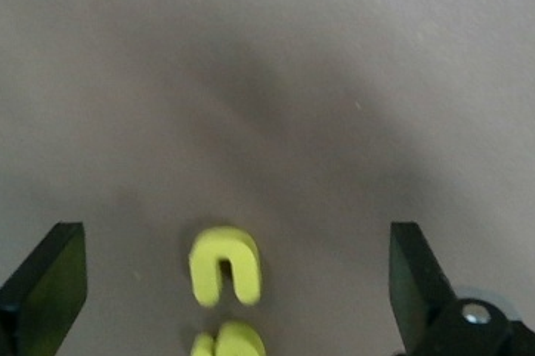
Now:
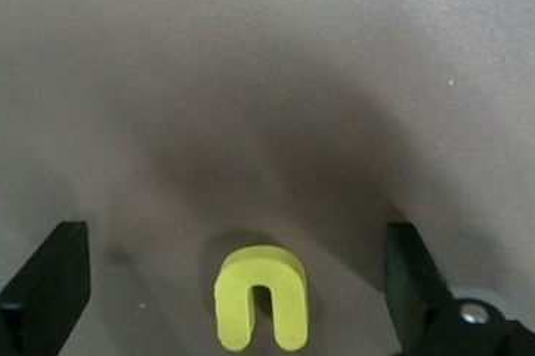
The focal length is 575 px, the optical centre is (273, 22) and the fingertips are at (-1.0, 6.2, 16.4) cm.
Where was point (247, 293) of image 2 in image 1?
[215, 265]
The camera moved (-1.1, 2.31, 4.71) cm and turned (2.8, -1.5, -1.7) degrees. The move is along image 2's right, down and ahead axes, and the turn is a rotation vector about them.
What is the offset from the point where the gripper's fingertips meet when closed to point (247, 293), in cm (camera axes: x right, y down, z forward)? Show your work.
Match in image 1: (215, 265)
Lens distortion: small
Corrected for the turn = (215, 265) rotated by (-2.8, 1.5, 1.7) degrees = (221, 297)
Disparity in x = 221 - 247 = -26 px
Pixels from centre = 221 - 273 = -52 px
Depth = (focal length · move right - pixels from centre · move ahead) / disparity = (575 · (-1.1) - (-52) · 4.71) / (-26) = (-632.5 - (-244.92)) / (-26) = -387.58 / (-26) = 14.9 cm
Right of the camera = (x - centre x) · depth / focal length = (247 - 273) · 14.9 / 575 = -0.7 cm
Down from the camera = (y - centre y) · depth / focal length = (293 - 22) · 14.9 / 575 = 7.0 cm
From the fingertips = (right, down, depth) - fingertips = (-0.7, 7.0, 14.9) - (-1.0, 6.2, 16.4) = (0.3, 0.8, -1.5) cm
Between the fingers? yes
